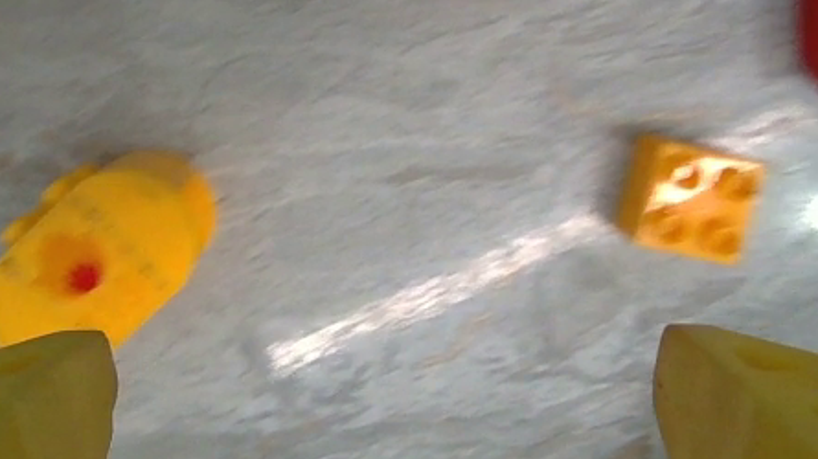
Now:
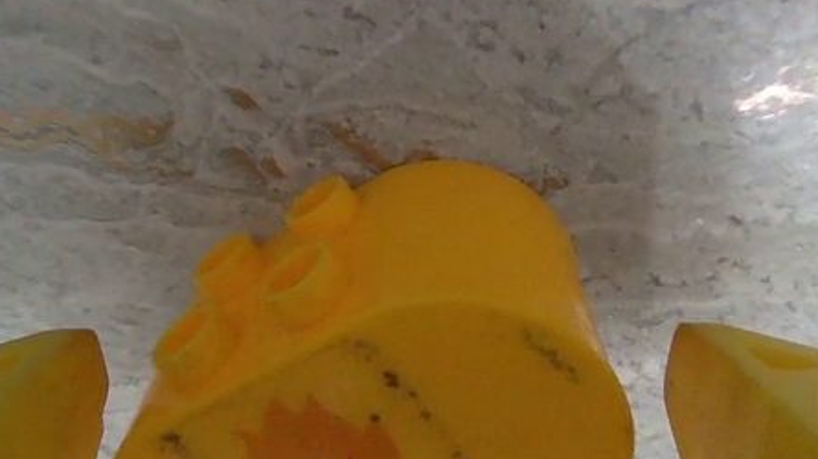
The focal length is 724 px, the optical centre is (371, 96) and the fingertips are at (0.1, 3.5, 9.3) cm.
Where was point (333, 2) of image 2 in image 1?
[75, 88]
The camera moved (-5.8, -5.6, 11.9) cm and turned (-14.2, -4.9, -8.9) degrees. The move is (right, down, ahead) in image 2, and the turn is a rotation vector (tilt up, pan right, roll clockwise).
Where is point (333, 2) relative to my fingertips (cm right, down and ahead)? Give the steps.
Same point in image 1: (75, 88)
Lens distortion: small
With the camera's turn undone = (75, 88) rotated by (14.2, 4.9, 8.9) degrees = (153, -134)
Shift in x = 153 - 333 = -180 px
Pixels from centre = 153 - 371 = -218 px
Depth = (focal length · move right - pixels from centre · move ahead) / shift = (724 · (-5.8) - (-218) · 11.9) / (-180) = (-4199.2 - (-2594.2)) / (-180) = -1605 / (-180) = 8.9 cm
Right of the camera = (x - centre x) · depth / focal length = (333 - 371) · 8.9 / 724 = -0.5 cm
Down from the camera = (y - centre y) · depth / focal length = (2 - 96) · 8.9 / 724 = -1.2 cm
From the fingertips = (right, down, depth) - fingertips = (-0.5, -1.2, 8.9) - (0.1, 3.5, 9.3) = (-0.6, -4.7, -0.4) cm
Between the fingers? no
